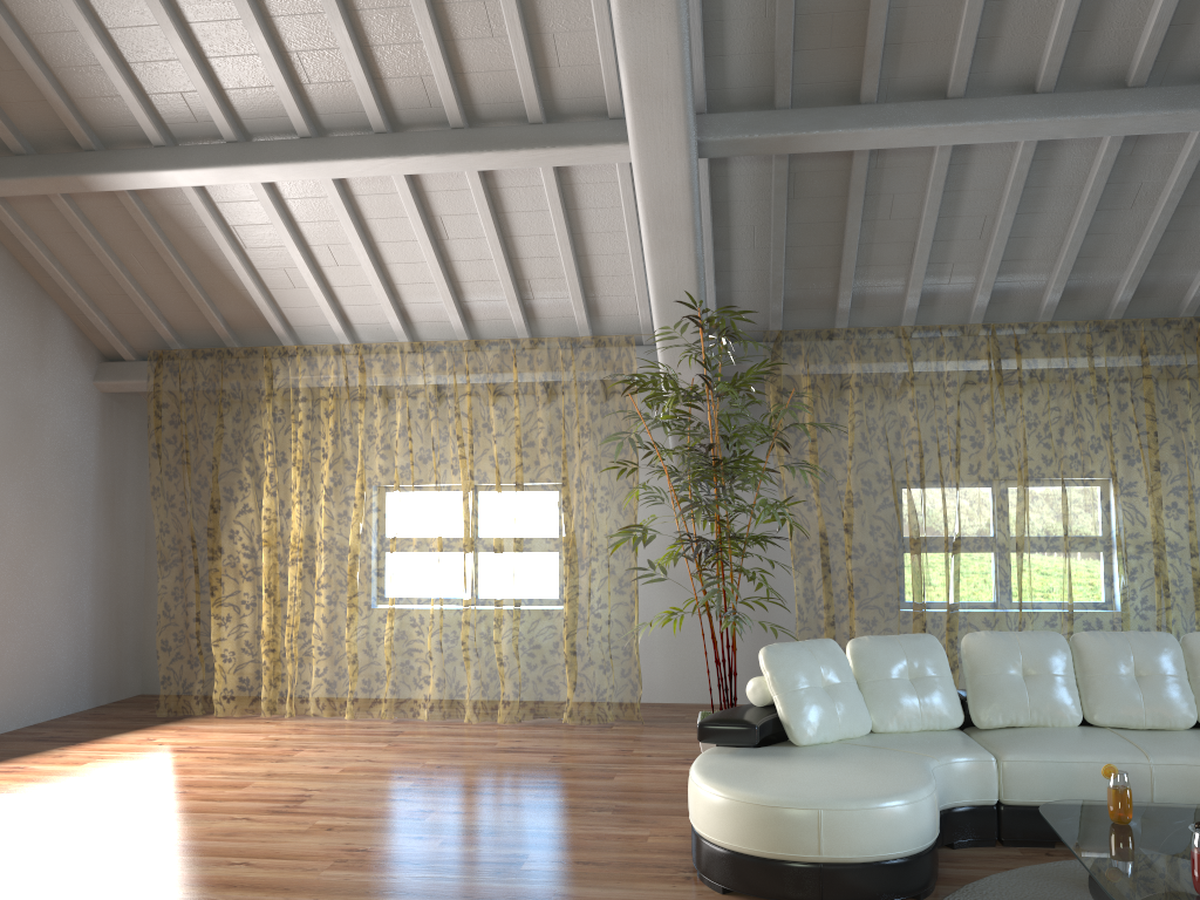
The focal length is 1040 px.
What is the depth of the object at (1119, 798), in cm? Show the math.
Edge pixels: (1113, 763), (1123, 824)
True span ≈ 20.4 cm
Span in pixels = sqrt((1123 - 1113)^2 + (824 - 763)^2) = 62 px
Distance from the camera = focal length * true span / span in pixels = 1040 * 20.4 / 62 = 342.2 cm
